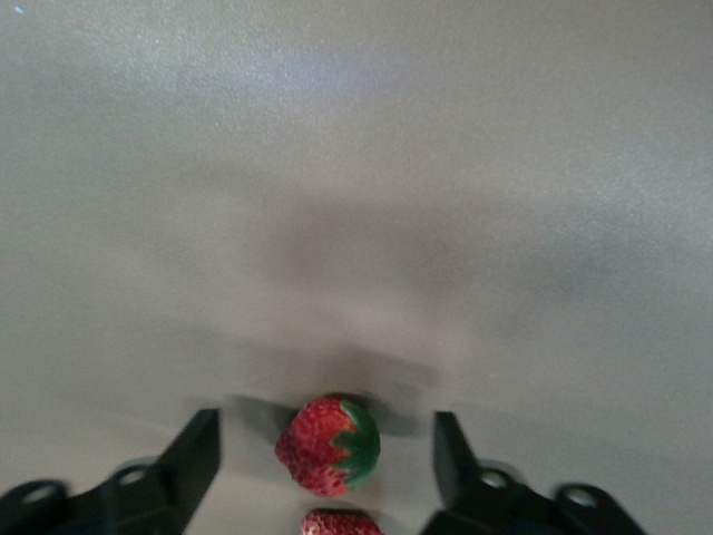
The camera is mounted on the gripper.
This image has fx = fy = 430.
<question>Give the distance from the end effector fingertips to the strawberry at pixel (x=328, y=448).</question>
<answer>Approx. 0.026 m</answer>
